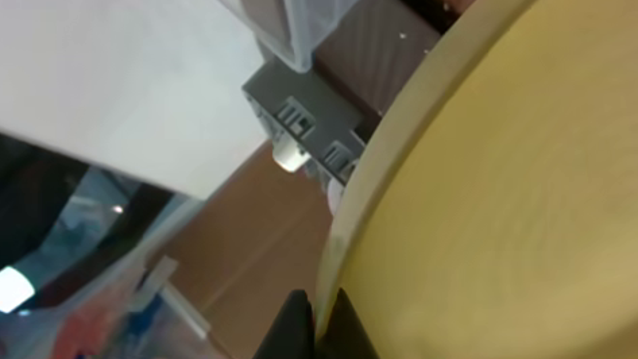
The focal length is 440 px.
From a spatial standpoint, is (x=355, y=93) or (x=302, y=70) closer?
(x=302, y=70)

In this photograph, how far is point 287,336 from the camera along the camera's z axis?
0.234 ft

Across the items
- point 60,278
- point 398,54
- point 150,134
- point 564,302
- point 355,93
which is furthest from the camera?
point 60,278

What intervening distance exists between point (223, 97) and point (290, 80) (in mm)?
279

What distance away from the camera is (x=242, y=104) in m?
0.976

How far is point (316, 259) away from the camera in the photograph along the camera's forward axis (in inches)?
49.87

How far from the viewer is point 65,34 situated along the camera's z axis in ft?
1.555

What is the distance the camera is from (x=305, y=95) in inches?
25.19

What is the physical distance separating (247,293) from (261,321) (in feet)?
0.285

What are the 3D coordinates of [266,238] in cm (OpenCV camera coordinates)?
(-15.1, 16.8, 126.5)

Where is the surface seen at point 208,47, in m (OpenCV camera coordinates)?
(-0.182, -0.217, 0.711)

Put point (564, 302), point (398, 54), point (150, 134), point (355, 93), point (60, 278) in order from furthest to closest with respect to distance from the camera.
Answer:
point (60, 278) > point (150, 134) > point (355, 93) > point (398, 54) > point (564, 302)

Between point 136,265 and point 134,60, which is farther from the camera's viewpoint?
point 136,265

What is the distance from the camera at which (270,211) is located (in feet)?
4.183

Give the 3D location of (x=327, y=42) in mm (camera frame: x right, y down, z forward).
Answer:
(10, -163, 516)

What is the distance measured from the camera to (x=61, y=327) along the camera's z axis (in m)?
1.167

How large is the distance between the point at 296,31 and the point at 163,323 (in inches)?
46.22

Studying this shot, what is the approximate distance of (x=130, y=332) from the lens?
1191 mm

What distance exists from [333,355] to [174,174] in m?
0.981

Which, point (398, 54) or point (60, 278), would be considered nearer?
point (398, 54)

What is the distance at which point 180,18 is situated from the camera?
598mm

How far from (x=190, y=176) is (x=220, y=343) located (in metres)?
0.490

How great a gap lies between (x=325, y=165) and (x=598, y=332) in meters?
0.478
